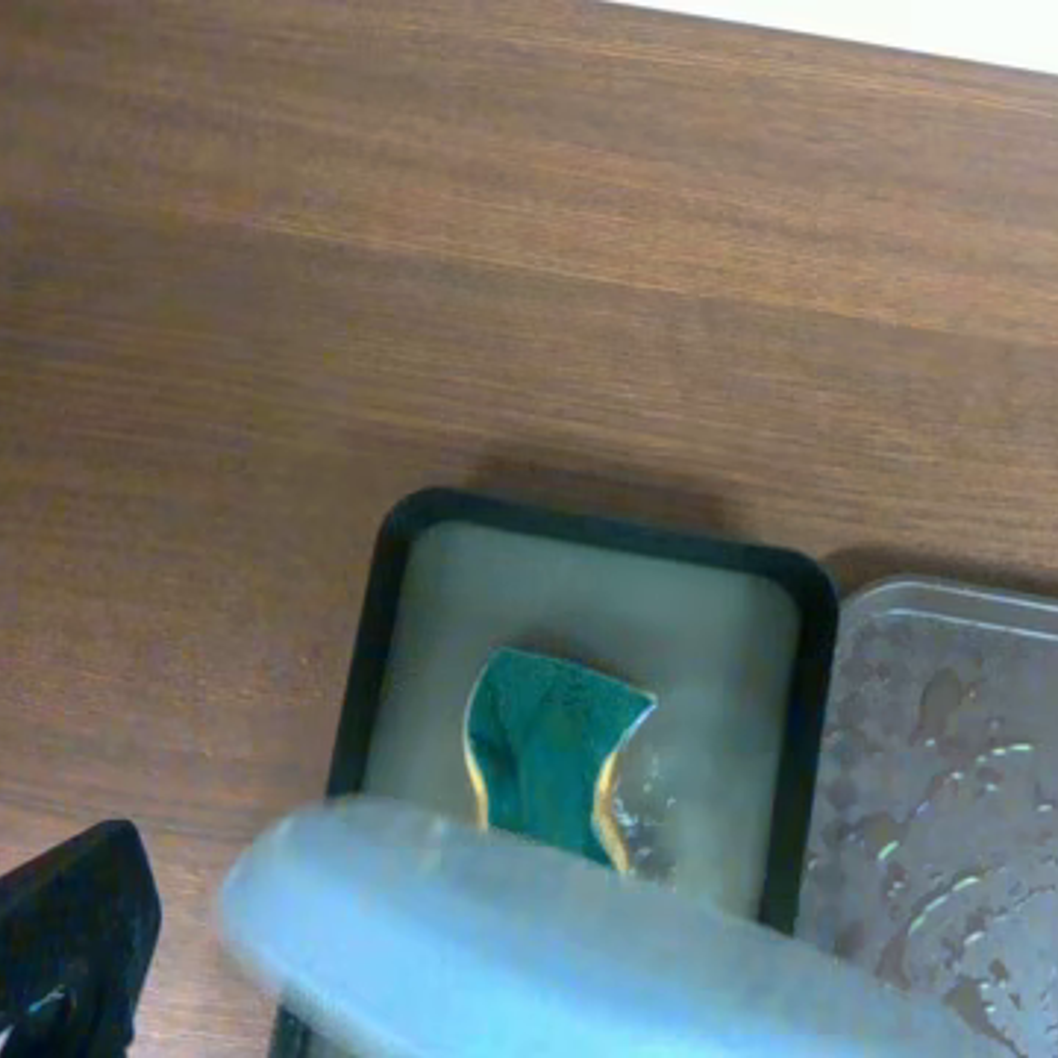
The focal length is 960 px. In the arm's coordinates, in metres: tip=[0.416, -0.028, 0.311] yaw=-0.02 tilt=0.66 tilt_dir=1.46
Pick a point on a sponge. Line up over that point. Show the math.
Sponge: at (553, 715)
Spot straight below the gripper: (574, 758)
Error right in the picture ≈ -0.008 m
Error up in the picture ≈ 0.017 m
Picture right, in the arm's axes = (cos(yaw), sin(yaw)) = (cos(-0.02), sin(-0.02)) = (1.000, -0.020)
Picture up, in the arm's axes = (-sin(yaw), cos(yaw)) = (0.020, 1.000)
Move = error right × picture right + error up × picture up = -0.008 × (1.000, -0.020) + 0.017 × (0.020, 1.000) = (-0.008, 0.017) m
Goal = tip + move = (0.416, -0.028) + (-0.008, 0.017) = (0.408, -0.011) m
Distance to move = √((-0.008)² + 0.017²) = 0.019 m
Lined up to begin with (within 0.02 m)? 0.019 < 0.02, so yes
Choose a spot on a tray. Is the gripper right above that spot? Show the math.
Tray: at (1030, 715)
Spot straight below the gripper: (574, 758)
Error right in the picture ≈ 0.204 m
Error up in the picture ≈ 0.019 m
Picture right, in the arm's axes = (cos(yaw), sin(yaw)) = (cos(-0.02), sin(-0.02)) = (1.000, -0.020)
Picture up, in the arm's axes = (-sin(yaw), cos(yaw)) = (0.020, 1.000)
Move = error right × picture right + error up × picture up = 0.204 × (1.000, -0.020) + 0.019 × (0.020, 1.000) = (0.204, 0.015) m
Goal = tip + move = (0.416, -0.028) + (0.204, 0.015) = (0.620, -0.013) m
Distance to move = √(0.204² + 0.015²) = 0.205 m
Lined up (within 0.02 m)? 0.205 ≥ 0.02, so no
